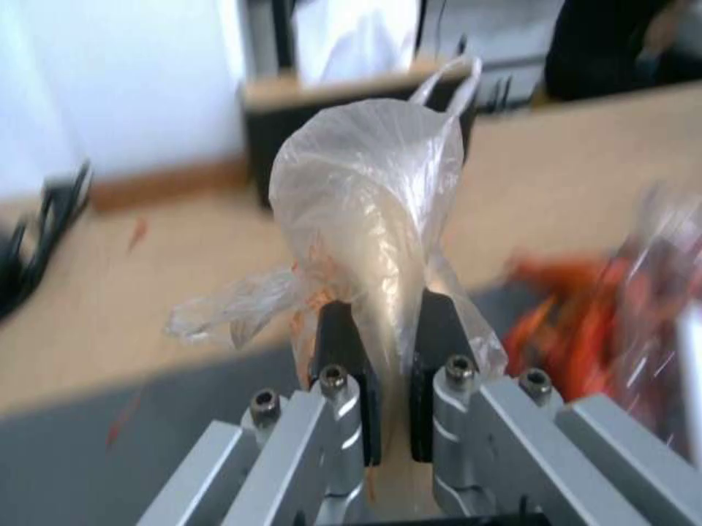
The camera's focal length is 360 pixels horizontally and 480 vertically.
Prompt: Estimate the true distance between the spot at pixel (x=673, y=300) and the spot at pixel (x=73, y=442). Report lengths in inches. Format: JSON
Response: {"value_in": 12.4}

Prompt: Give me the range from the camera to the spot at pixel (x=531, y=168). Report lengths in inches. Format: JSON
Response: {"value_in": 16.0}

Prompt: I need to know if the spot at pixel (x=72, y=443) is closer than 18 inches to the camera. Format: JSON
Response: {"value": true}

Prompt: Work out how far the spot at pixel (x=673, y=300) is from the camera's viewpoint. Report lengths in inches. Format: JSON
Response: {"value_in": 6.9}

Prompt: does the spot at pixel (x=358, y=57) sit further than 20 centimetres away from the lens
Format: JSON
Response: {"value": true}

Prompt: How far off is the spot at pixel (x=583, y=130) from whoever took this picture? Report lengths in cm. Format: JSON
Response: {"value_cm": 48.6}

